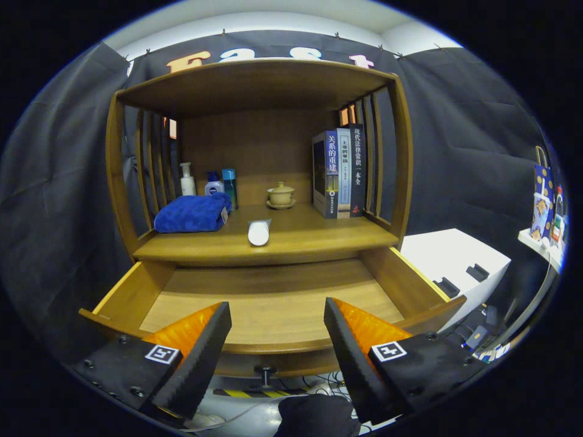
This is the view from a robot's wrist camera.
Is the drawer at (273, 304) less than 30 cm away from where the picture was taken? True or false? False
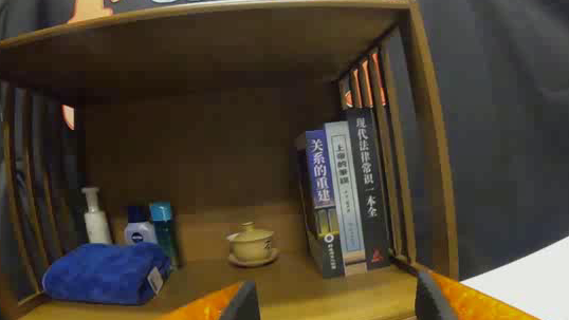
Is the folded blue towel at (108, 274) less than 20 cm away from where the picture was taken? True or false? False
